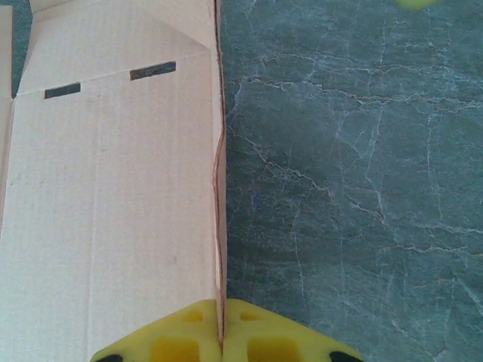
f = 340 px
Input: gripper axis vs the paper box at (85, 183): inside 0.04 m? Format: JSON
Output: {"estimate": false}
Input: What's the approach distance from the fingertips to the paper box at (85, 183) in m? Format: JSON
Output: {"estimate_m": 0.051}
